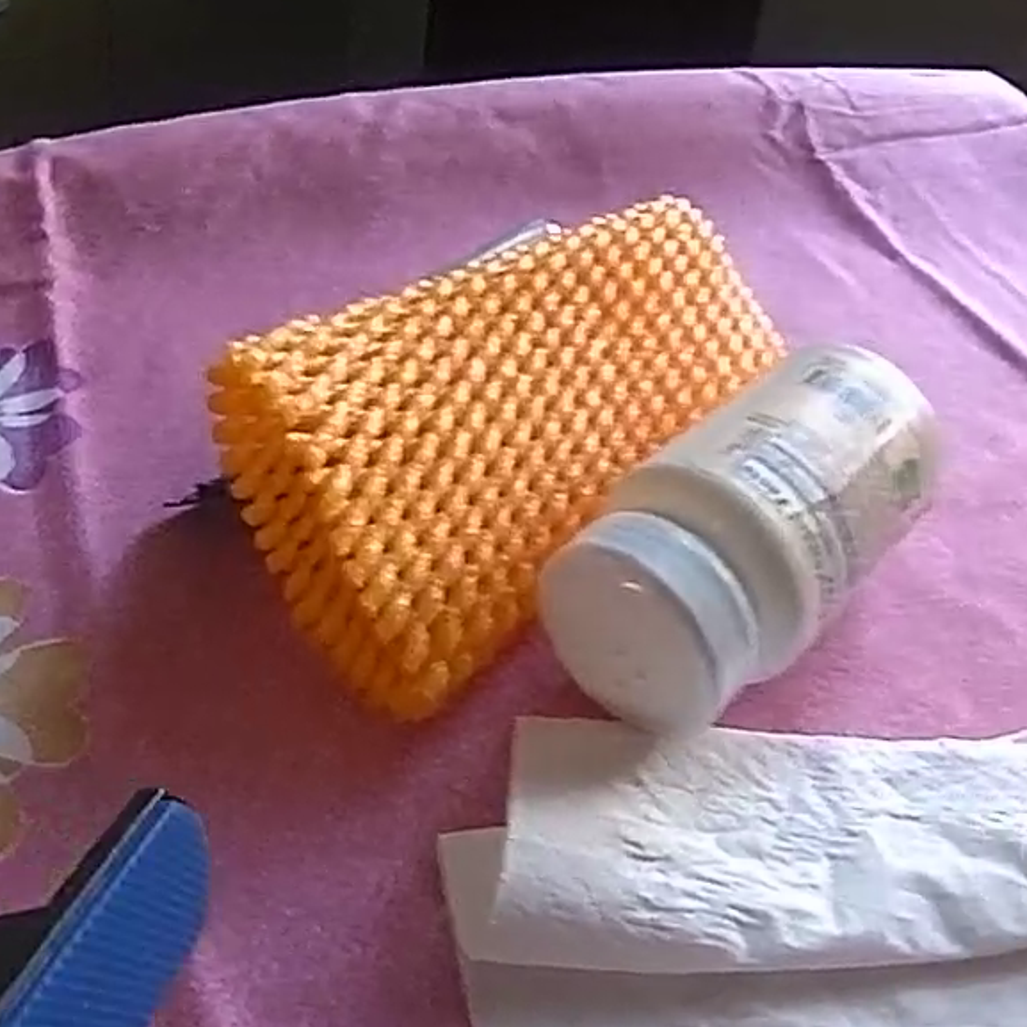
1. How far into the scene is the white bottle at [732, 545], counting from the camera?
18.1 cm
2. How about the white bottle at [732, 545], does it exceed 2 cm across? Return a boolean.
True
